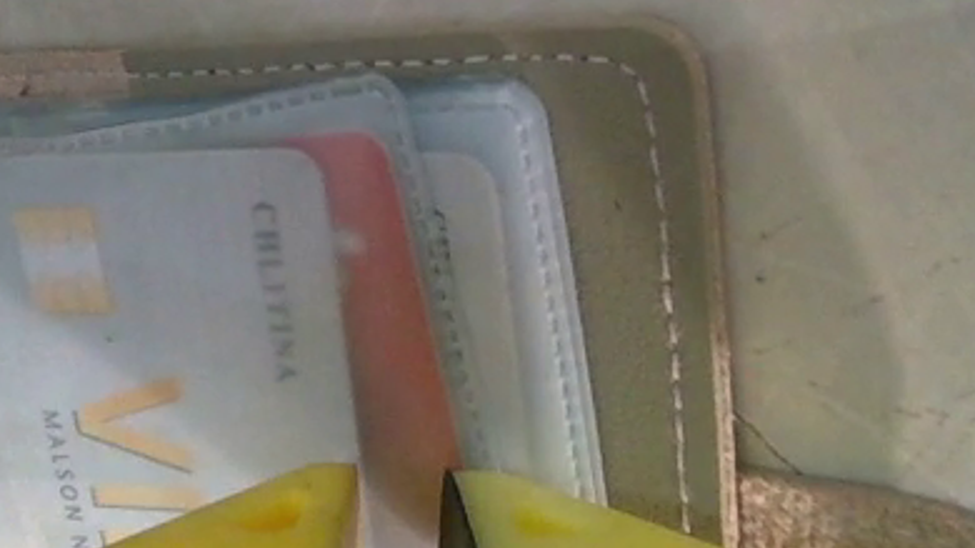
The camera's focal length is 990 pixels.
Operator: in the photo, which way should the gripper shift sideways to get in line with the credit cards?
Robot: left
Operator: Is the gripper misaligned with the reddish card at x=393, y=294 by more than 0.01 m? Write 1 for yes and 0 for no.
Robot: 1
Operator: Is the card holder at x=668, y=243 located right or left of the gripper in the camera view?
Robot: right
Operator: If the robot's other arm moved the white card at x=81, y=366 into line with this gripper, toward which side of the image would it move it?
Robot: right
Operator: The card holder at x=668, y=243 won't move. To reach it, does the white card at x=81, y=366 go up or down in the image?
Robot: up
